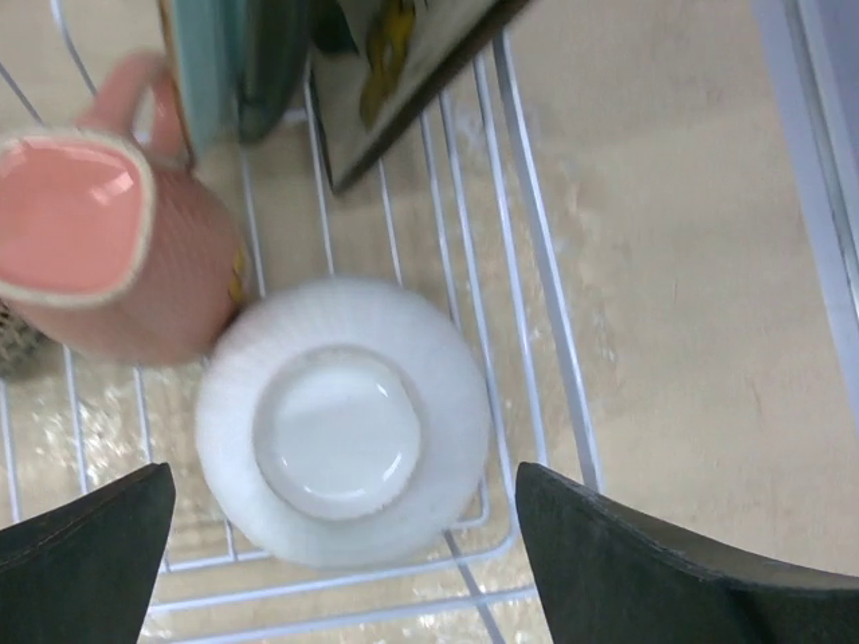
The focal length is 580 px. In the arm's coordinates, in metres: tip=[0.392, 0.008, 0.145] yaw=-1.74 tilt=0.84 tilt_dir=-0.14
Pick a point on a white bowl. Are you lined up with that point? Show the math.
White bowl: at (342, 416)
Spot straight below the gripper: (347, 454)
Offset right in the picture ≈ -0.002 m
Offset up in the picture ≈ 0.013 m
Picture right, in the arm's axes = (cos(yaw), sin(yaw)) = (cos(-1.74), sin(-1.74)) = (-0.168, -0.986)
Picture up, in the arm's axes = (-sin(yaw), cos(yaw)) = (0.986, -0.168)
Move = offset right × picture right + offset up × picture up = -0.002 × (-0.168, -0.986) + 0.013 × (0.986, -0.168) = (0.013, 0.000) m
Goal = tip + move = (0.392, 0.008) + (0.013, 0.000) = (0.405, 0.008) m
Distance to move = √(0.013² + 0.000²) = 0.013 m
Lined up (within 0.02 m)? 0.013 < 0.02, so yes
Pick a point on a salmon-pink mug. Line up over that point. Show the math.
Salmon-pink mug: at (101, 240)
Spot straight below the gripper: (347, 454)
Offset right in the picture ≈ -0.064 m
Offset up in the picture ≈ 0.061 m
Picture right, in the arm's axes = (cos(yaw), sin(yaw)) = (cos(-1.74), sin(-1.74)) = (-0.168, -0.986)
Picture up, in the arm's axes = (-sin(yaw), cos(yaw)) = (0.986, -0.168)
Move = offset right × picture right + offset up × picture up = -0.064 × (-0.168, -0.986) + 0.061 × (0.986, -0.168) = (0.071, 0.053) m
Goal = tip + move = (0.392, 0.008) + (0.071, 0.053) = (0.463, 0.061) m
Distance to move = √(0.071² + 0.053²) = 0.089 m
Lined up before moving (within 0.02 m)? 0.089 ≥ 0.02, so no
